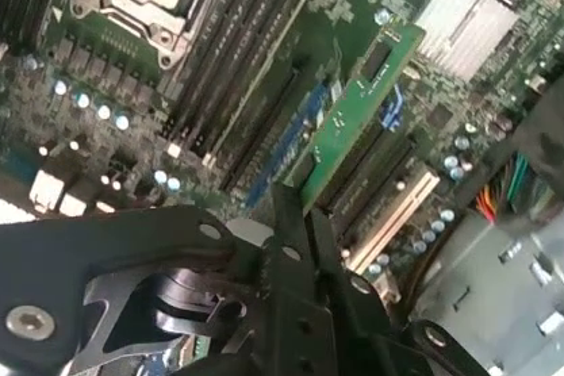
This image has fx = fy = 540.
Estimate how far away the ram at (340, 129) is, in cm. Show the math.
Physical size ~ 5.7 cm
Edge pixels: (300, 193), (408, 25)
Apparent size = sqrt((408 - 300)**2 + (193 - 25)**2) = 200 px
Distance from the camera = focal length * physical size / apparent size = 540 * 5.7 / 200 = 15.4 cm
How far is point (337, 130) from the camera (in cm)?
16.5
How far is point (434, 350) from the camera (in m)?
0.117
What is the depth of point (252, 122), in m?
0.327
